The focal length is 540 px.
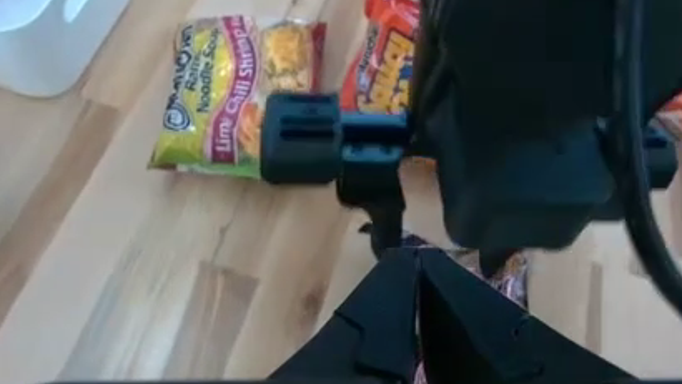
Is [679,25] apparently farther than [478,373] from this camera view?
Yes

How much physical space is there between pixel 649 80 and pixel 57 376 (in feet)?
1.080

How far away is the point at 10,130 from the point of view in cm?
37.2

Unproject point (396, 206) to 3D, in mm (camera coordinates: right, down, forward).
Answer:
(25, 7, 241)

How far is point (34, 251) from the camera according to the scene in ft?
1.117

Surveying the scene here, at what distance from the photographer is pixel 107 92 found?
1.291 ft

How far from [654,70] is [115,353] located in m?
0.312

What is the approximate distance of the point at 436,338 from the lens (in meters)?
0.085

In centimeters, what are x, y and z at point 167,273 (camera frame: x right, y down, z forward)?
(-10.9, 5.1, 34.6)

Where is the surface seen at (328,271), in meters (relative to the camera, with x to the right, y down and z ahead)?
(-0.008, 0.053, 0.360)

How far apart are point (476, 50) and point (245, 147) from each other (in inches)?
9.83

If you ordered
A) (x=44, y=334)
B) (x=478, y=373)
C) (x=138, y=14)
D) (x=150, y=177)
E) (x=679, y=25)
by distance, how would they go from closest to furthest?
(x=478, y=373) → (x=679, y=25) → (x=44, y=334) → (x=150, y=177) → (x=138, y=14)

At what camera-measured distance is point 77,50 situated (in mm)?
376

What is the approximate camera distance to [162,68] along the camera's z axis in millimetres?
408

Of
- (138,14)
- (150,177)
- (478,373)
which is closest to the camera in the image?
(478,373)

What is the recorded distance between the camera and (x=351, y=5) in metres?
0.460

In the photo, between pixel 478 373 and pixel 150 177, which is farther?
pixel 150 177

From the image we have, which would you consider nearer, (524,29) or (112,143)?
(524,29)

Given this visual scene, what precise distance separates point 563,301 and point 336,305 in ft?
0.526

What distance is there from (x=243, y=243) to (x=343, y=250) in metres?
0.067

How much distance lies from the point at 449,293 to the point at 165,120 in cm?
30.4

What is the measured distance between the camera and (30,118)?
1.238ft

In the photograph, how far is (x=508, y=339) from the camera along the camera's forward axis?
2.63 inches
